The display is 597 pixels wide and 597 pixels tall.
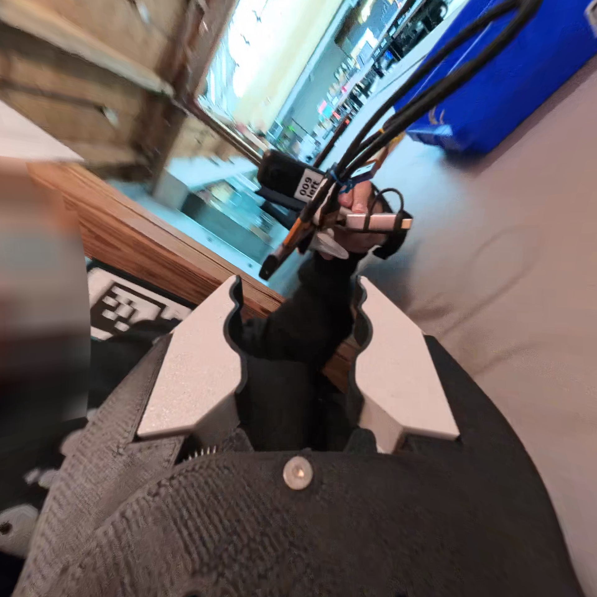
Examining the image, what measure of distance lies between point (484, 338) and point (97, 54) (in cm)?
431.3

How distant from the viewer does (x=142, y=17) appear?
9.942 ft

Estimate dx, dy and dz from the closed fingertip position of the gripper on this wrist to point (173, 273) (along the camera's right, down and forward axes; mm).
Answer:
(-397, -64, 642)

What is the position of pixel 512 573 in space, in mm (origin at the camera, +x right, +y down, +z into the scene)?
(33, 42, 38)

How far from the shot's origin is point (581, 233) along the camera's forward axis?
16.9 centimetres

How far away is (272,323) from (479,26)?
0.395m

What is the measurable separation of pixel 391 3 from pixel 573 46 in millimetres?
6271

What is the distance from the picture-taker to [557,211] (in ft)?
0.630

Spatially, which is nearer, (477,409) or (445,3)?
(477,409)

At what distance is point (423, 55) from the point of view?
839mm

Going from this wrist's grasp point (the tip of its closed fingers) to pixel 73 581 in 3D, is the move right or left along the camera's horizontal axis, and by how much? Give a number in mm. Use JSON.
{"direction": "left", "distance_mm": 34}

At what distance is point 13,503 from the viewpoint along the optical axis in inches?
7.91

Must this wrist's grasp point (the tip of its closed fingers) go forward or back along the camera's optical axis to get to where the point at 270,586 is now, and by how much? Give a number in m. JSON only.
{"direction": "back", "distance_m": 0.115}

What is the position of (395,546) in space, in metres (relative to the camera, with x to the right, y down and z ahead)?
(0.016, 0.040, 0.041)

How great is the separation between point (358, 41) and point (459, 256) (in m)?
6.586

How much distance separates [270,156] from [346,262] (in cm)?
16.7

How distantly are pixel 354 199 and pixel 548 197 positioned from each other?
15.7 centimetres

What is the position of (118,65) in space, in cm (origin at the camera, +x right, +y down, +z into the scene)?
(-217.0, -282.0, 302.7)

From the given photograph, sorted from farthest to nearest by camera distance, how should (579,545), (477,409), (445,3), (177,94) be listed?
(177,94), (445,3), (579,545), (477,409)

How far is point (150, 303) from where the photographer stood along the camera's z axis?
0.708m

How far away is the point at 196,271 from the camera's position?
0.794 metres

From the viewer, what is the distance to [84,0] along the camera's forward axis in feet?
8.376

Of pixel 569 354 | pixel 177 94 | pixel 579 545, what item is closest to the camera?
pixel 579 545

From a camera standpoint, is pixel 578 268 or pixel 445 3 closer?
pixel 578 268

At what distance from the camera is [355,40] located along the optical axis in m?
4.716

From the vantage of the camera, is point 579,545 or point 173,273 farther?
point 173,273

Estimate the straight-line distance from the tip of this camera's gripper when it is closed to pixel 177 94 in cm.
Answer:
586.1
